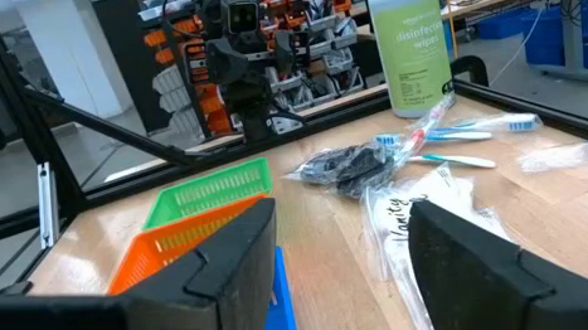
distance camera to the surface at (413, 23): 0.602 m.
distance camera to the surface at (338, 208): 0.482 m.
distance camera to the surface at (565, 210): 0.354 m.
distance camera to the surface at (457, 95): 0.698 m.
distance camera to the surface at (124, 244): 0.564 m.
distance camera to the surface at (229, 266): 0.069 m.
the surface at (188, 218) distance from lens: 0.436 m.
